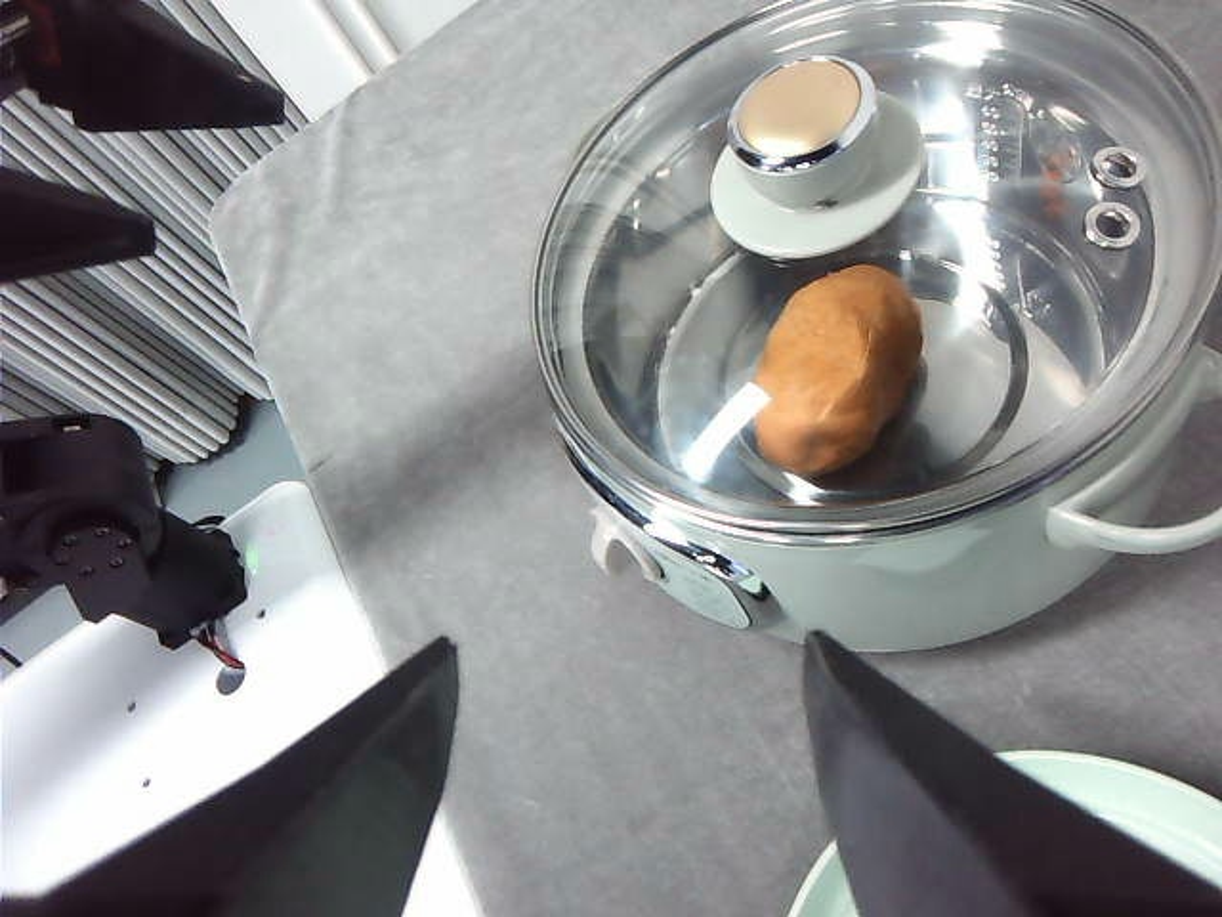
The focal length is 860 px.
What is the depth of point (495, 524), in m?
0.476
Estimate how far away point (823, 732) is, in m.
0.111
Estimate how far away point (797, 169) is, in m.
0.264
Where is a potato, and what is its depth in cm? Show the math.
Position in the image: (842, 352)
Endpoints: (785, 469), (884, 270)
Apparent size = √((884 - 785)² + (469 - 270)²) = 222 px
Real size ≈ 8.9 cm
Distance = focal length · real size / apparent size = 860 · 8.9 / 222 = 34.5 cm
